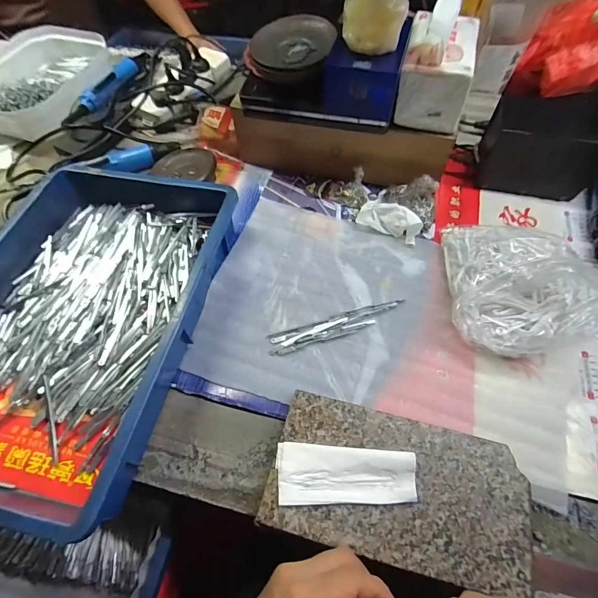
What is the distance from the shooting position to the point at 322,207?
58.0cm

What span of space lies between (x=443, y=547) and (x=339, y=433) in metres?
0.13

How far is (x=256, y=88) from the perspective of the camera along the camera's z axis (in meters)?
0.52

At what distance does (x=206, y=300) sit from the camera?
475 millimetres

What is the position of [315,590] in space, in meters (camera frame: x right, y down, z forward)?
(0.010, 0.190, 0.214)

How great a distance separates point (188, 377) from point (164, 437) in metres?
0.07

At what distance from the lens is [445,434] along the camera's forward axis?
0.35 meters

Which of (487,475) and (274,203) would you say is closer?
(487,475)

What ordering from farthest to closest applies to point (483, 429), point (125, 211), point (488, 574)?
point (125, 211) > point (483, 429) > point (488, 574)

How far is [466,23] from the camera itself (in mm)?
482

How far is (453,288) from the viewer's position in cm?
46.2

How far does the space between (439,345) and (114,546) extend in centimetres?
51.1

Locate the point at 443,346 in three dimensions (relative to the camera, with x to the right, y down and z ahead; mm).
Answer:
(182, 61, 435)

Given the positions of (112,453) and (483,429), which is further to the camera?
(483,429)

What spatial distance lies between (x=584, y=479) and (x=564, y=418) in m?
0.06

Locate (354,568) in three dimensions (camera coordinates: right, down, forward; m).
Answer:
(0.039, 0.191, 0.234)

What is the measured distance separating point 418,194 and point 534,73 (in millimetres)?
441

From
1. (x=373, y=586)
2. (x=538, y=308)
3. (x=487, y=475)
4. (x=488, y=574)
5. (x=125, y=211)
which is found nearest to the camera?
(x=373, y=586)

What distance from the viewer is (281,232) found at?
544mm

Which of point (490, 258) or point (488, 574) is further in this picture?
point (490, 258)

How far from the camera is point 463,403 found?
1.290 feet

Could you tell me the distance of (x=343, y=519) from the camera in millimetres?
311

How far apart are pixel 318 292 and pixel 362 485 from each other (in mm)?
255
